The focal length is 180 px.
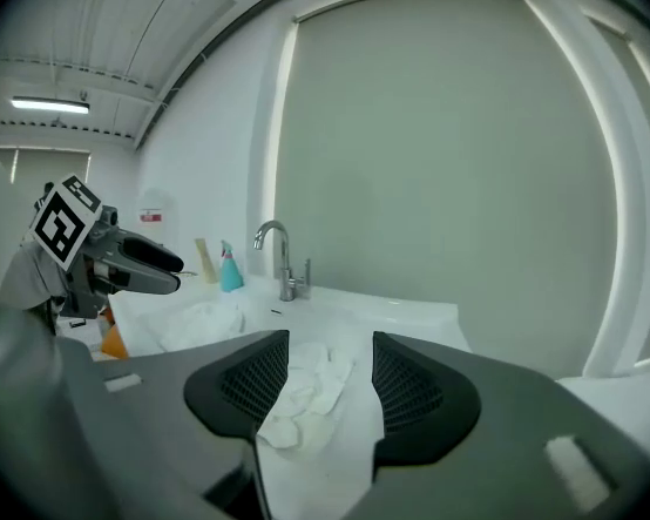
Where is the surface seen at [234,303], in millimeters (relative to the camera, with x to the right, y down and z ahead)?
(-321, 157, 585)

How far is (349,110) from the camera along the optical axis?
58.6 centimetres

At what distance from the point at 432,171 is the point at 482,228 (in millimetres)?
260

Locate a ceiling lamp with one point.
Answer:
(51, 105)

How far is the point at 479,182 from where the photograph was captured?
442 millimetres

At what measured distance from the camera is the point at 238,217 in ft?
2.349

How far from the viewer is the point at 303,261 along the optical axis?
2.543ft

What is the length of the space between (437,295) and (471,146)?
54.7 cm

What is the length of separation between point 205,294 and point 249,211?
37.8 cm

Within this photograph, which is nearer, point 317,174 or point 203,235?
point 317,174

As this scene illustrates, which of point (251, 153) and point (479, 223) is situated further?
point (251, 153)

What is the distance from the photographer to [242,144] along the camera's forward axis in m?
0.668

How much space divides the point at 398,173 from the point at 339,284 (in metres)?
0.484

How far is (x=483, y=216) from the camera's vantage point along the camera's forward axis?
0.455 metres

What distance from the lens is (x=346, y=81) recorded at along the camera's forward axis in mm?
561

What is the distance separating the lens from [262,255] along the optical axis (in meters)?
0.802

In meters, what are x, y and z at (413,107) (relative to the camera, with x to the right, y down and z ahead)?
(0.333, -0.571, 0.481)

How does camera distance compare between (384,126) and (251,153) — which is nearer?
(384,126)
